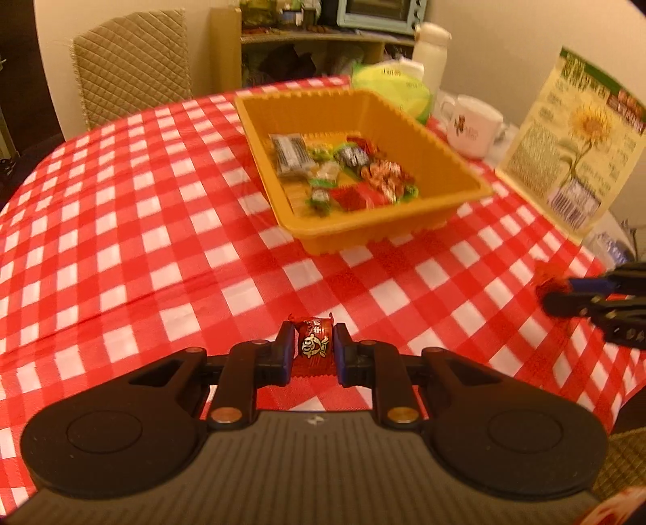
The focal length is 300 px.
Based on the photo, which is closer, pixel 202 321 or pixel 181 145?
pixel 202 321

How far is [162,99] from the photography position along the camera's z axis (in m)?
0.90

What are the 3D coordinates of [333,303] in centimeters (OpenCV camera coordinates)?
(1.5, 3.9, 24.4)

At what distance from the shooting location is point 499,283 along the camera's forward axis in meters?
0.27

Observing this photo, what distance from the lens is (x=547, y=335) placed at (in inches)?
9.12

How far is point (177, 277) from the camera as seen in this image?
0.24 meters

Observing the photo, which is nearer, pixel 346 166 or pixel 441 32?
pixel 346 166

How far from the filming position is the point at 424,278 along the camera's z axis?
0.27 m

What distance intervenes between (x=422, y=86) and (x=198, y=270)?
0.42 metres

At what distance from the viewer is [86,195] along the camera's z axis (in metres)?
0.30

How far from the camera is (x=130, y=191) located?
31.6 cm

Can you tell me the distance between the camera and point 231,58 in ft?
2.72

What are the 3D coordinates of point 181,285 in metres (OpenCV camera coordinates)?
(-0.114, 0.026, 0.240)

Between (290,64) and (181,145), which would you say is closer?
(181,145)

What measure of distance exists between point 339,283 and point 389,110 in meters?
0.27

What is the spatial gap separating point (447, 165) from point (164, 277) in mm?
312

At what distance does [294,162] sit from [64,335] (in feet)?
0.99
